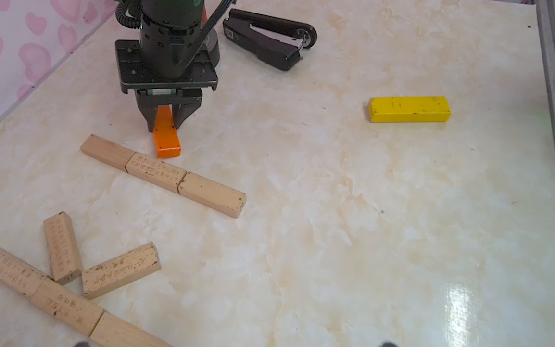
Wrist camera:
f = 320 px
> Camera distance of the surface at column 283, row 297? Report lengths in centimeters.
Roughly 30.8 cm from the viewpoint.
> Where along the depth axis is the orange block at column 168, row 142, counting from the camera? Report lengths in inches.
The depth is 15.1 in.
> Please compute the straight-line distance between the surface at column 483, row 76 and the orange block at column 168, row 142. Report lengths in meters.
Around 0.432 m.
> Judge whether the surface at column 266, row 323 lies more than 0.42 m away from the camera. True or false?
False
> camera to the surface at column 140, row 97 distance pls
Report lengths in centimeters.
I'd say 31.0 cm.
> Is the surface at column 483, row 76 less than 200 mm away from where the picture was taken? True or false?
False
